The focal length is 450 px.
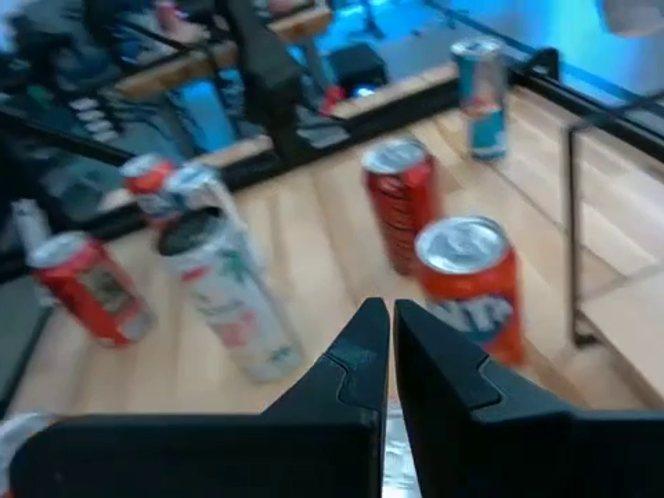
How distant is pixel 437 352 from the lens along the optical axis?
75mm

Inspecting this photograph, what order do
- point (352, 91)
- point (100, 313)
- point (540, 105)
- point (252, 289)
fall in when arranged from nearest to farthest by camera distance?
point (252, 289) < point (100, 313) < point (540, 105) < point (352, 91)

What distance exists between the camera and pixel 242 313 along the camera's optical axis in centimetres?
34.6

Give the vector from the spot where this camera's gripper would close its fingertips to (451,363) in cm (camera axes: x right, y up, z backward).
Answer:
(0.2, 0.0, 3.8)

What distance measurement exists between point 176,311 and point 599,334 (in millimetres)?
426

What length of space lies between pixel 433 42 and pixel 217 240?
349.0 centimetres

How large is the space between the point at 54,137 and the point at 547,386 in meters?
0.661

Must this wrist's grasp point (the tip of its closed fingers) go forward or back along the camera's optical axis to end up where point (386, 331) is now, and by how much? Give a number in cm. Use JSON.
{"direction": "back", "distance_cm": 2.4}

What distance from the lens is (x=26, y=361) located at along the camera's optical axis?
1.783 ft

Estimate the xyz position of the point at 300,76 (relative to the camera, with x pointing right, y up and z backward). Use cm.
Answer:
(-4.2, 23.9, -62.6)

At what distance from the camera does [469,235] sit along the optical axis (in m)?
0.276

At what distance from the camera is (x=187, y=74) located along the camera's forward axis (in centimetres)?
187.9

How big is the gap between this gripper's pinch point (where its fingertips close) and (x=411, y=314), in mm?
16

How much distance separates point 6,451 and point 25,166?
0.487m

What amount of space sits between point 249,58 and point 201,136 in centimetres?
130.2

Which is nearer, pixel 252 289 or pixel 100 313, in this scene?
pixel 252 289

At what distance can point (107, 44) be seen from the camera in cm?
198.3

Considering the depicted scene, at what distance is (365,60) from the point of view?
7.150ft

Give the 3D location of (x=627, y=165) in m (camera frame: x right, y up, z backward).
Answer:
(0.314, 0.089, -0.456)

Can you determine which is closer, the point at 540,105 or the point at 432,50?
the point at 540,105

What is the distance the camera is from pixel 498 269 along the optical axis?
0.832ft

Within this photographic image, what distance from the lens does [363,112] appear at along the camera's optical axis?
0.740m

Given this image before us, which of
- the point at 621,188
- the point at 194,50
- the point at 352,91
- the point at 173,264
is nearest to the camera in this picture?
the point at 173,264

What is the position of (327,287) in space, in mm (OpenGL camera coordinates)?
(-4, -39, -469)

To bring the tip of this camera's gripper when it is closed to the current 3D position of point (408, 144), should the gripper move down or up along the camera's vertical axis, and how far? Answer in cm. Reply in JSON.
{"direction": "up", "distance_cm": 10.9}

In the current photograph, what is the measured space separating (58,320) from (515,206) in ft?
1.888
